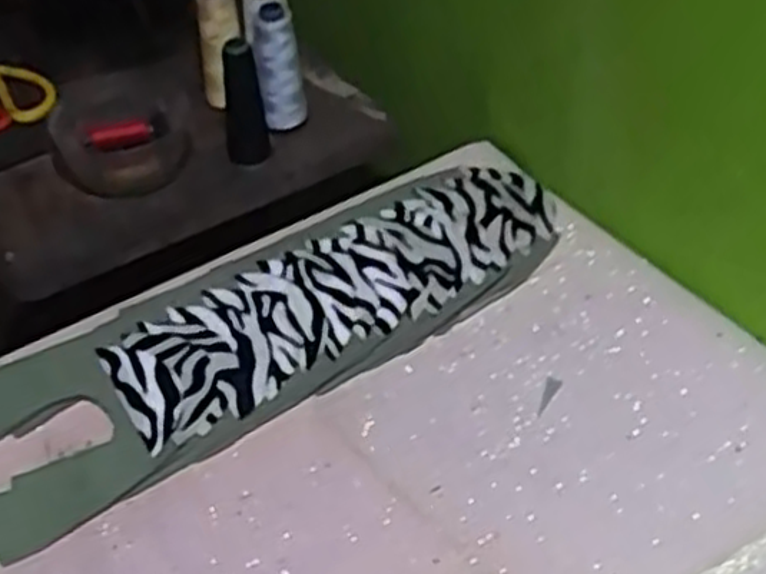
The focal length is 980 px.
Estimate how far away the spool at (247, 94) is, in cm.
87.2
